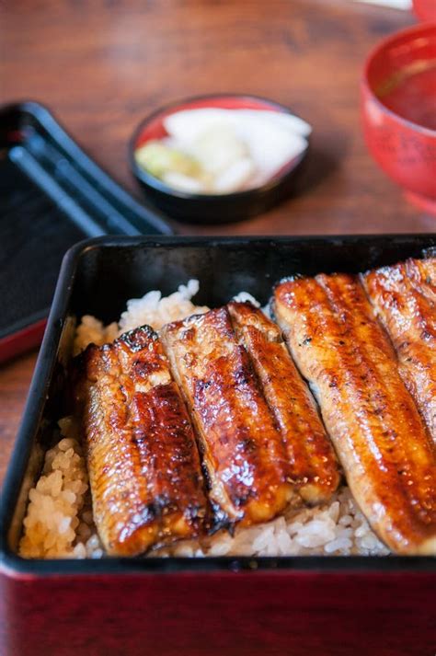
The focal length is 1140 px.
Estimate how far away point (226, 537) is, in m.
0.42
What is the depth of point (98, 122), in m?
0.70
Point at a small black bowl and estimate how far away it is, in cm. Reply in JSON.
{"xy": [212, 202], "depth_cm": 59.3}
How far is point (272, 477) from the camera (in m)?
0.42
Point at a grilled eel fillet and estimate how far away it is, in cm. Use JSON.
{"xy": [139, 447], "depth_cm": 43.0}
